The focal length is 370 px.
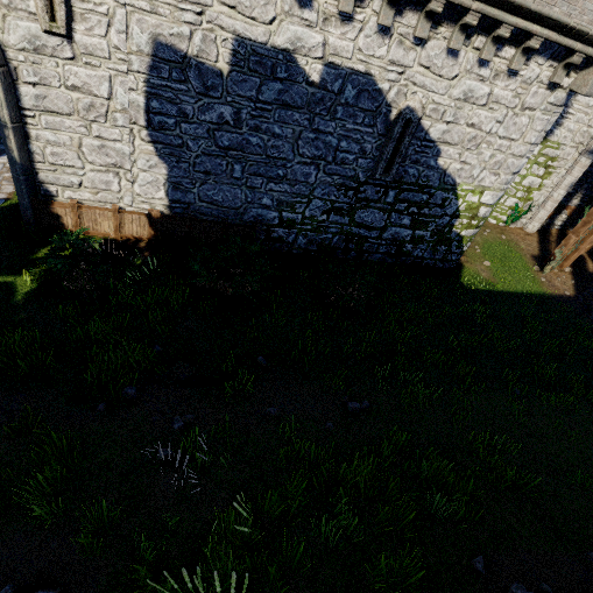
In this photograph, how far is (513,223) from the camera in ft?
63.0

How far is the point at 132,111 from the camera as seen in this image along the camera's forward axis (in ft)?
29.7

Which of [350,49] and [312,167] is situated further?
[312,167]

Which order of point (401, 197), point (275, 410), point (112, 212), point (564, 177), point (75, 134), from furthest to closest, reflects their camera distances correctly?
point (564, 177), point (401, 197), point (112, 212), point (75, 134), point (275, 410)

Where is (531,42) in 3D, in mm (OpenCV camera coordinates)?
(5967, -6450, 8641)

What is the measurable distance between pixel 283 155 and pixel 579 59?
8370 mm

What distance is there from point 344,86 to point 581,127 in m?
13.4

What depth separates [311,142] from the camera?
33.6 ft

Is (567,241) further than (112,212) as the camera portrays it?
Yes

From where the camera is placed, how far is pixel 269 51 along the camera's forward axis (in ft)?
27.7

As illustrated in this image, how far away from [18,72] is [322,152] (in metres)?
7.20

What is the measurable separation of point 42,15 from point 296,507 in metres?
10.5

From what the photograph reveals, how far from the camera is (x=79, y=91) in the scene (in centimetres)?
858

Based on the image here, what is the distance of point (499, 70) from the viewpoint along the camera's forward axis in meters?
9.40

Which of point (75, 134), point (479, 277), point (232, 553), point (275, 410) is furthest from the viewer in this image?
point (479, 277)

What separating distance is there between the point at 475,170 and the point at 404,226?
291 cm

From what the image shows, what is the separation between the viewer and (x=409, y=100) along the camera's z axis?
9663 millimetres

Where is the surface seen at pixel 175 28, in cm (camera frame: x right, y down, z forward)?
(-262, -588, 792)

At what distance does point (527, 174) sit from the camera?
17143 mm

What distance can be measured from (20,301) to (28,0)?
6349 mm

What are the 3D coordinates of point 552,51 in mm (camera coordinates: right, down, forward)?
(6939, -6634, 9209)

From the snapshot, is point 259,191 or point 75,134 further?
point 259,191

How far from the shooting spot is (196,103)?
9.09 metres
